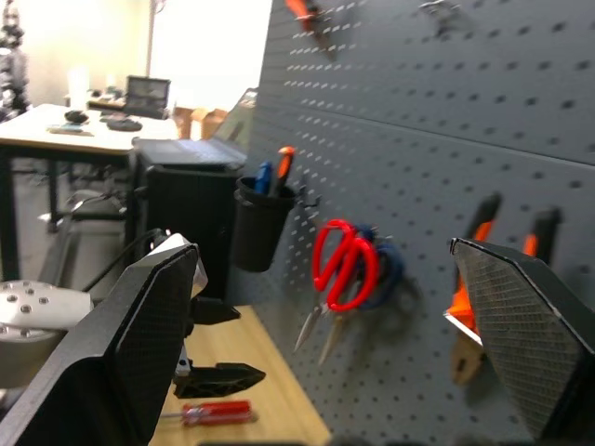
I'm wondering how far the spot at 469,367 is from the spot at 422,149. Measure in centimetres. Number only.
18.8

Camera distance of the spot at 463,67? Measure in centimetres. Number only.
30.2

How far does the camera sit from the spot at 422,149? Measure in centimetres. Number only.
33.6

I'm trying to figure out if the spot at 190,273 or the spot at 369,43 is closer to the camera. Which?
spot at 190,273

